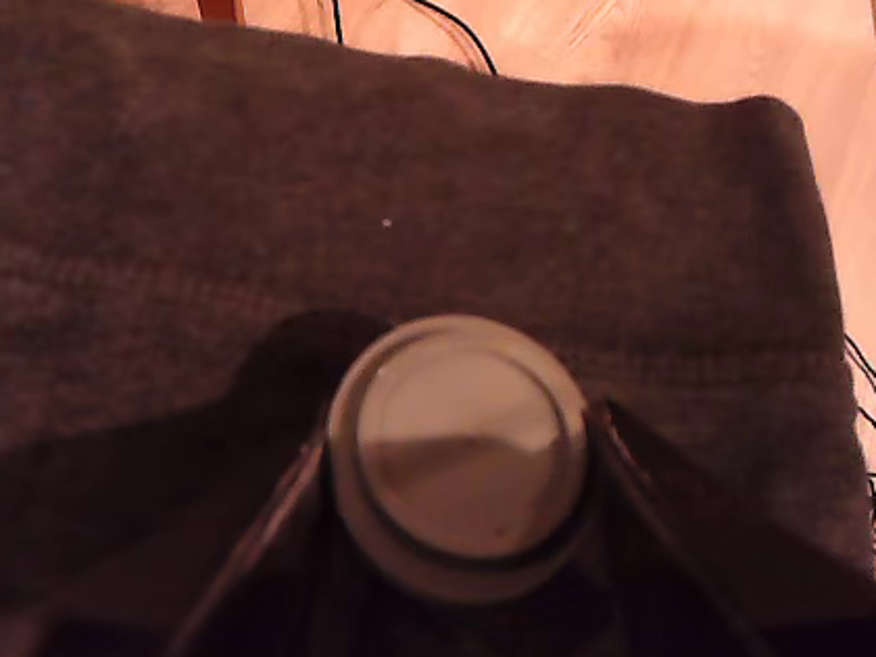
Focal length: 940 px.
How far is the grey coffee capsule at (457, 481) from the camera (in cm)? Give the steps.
Physical size ≈ 3.5 cm
Endpoints: (457, 315), (457, 603)
Apparent size = 603 - 315 = 288 px
Distance from the camera = focal length × physical size / apparent size = 940 × 3.5 / 288 = 11.4 cm
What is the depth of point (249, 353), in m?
0.155
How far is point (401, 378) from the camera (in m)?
0.118
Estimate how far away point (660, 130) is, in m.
0.195
